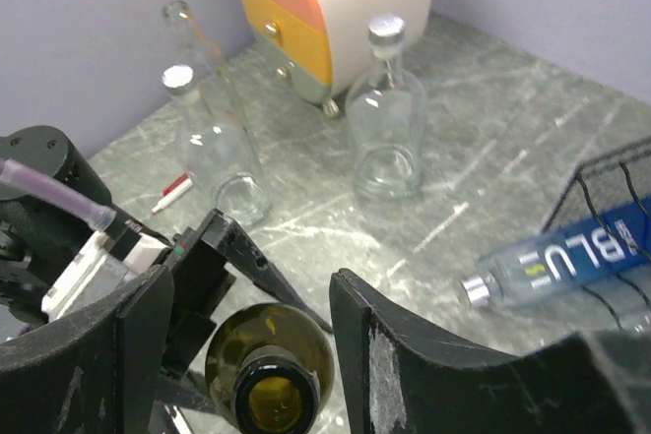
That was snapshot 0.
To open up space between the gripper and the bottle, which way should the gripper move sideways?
right
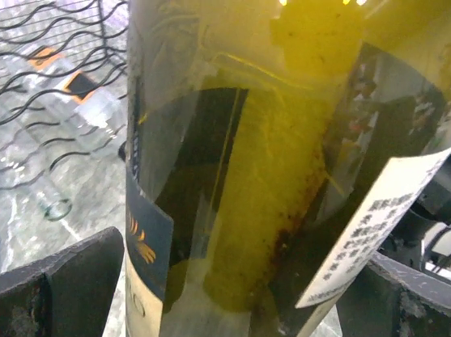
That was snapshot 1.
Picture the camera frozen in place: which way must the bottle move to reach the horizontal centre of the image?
right
